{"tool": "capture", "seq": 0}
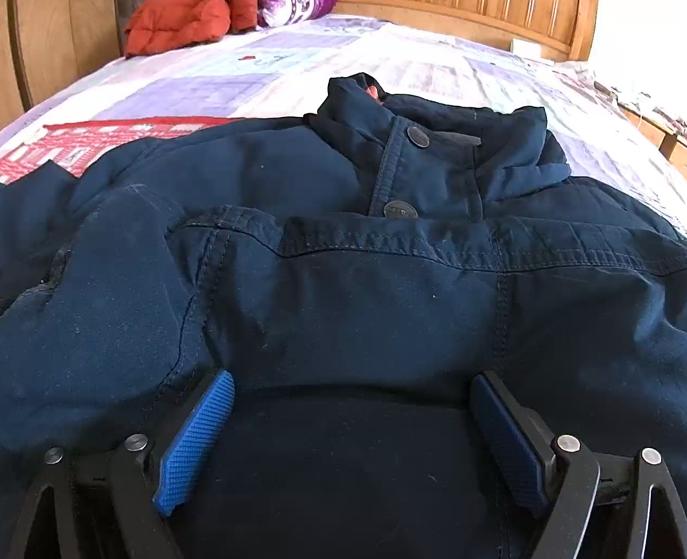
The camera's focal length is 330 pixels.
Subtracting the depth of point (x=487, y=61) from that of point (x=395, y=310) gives -70.3 cm.
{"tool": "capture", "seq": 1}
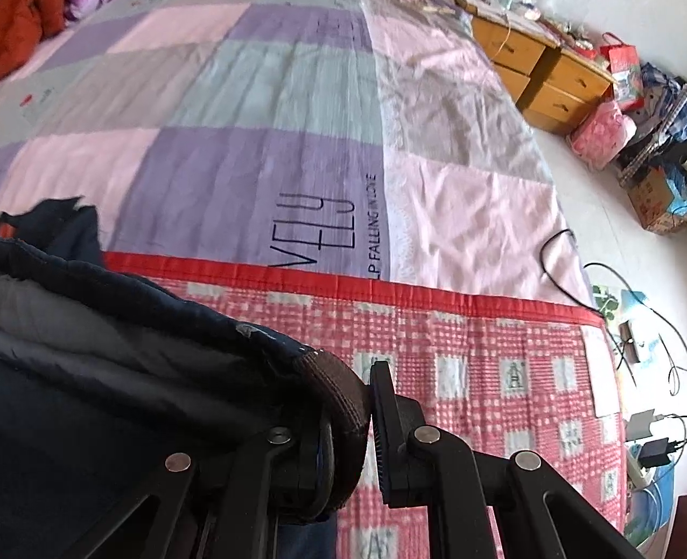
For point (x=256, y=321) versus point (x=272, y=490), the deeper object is point (x=256, y=321).
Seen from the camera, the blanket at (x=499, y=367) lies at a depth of 31.8 cm.
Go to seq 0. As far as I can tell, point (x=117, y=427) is 7.9 cm from the camera.
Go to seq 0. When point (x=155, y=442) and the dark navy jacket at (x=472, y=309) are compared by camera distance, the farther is the dark navy jacket at (x=472, y=309).
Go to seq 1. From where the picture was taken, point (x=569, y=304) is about 37.5 cm away.
